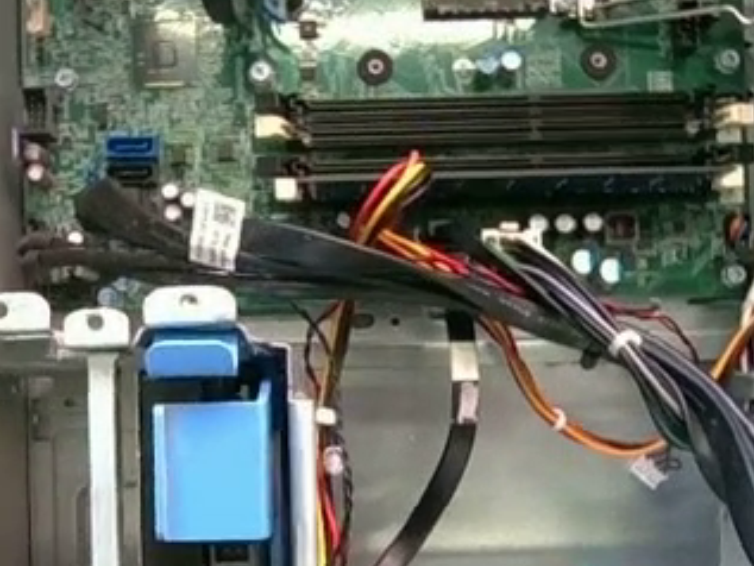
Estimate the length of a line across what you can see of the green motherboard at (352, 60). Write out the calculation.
Real span ≈ 24.4 cm
Endpoints: (22, 60), (748, 60)
Span in the image = 748 − 22 = 726 px
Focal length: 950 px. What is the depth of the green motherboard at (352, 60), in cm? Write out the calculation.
Distance = focal length × real span / span in the image = 950 × 24.4 / 726 = 31.9 cm
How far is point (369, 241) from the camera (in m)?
0.26
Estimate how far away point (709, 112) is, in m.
0.30
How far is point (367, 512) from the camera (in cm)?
33.1
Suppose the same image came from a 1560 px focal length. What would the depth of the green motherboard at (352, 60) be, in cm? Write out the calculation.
Distance = focal length × real span / span in the image = 1560 × 24.4 / 726 = 52.4 cm
